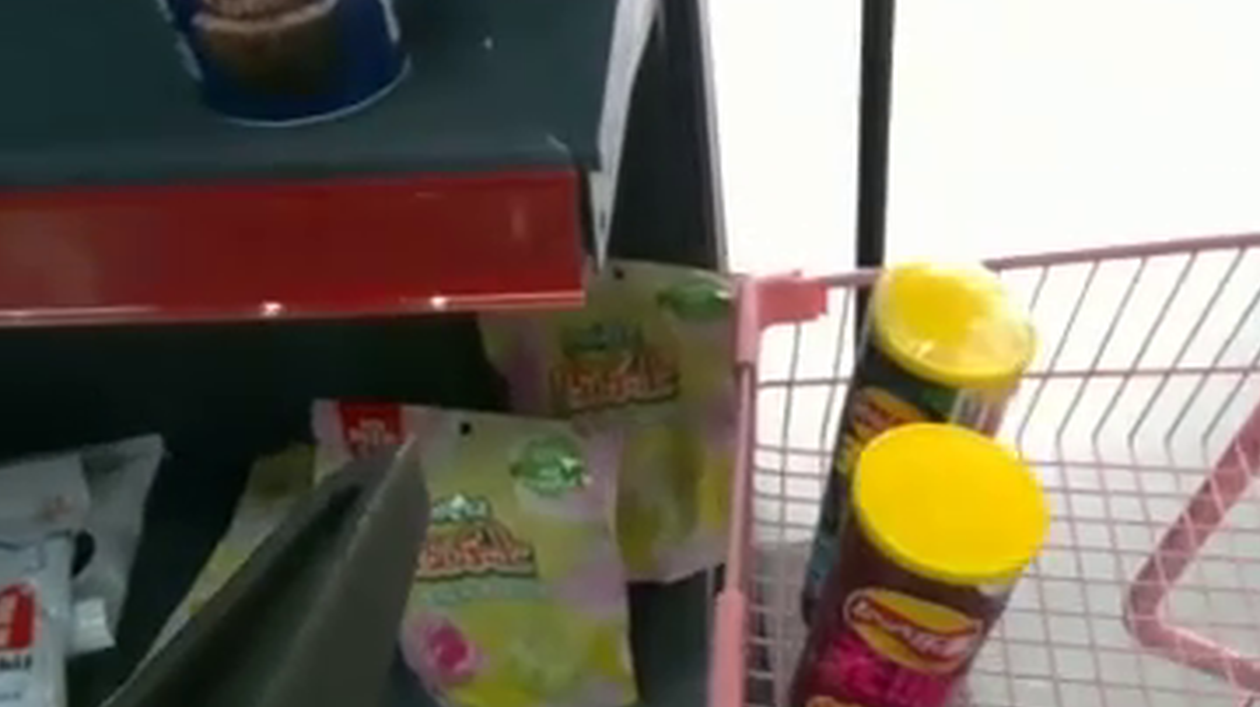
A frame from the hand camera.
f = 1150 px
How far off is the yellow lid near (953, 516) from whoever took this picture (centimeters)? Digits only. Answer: 39.2
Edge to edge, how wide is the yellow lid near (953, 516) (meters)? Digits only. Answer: 0.068
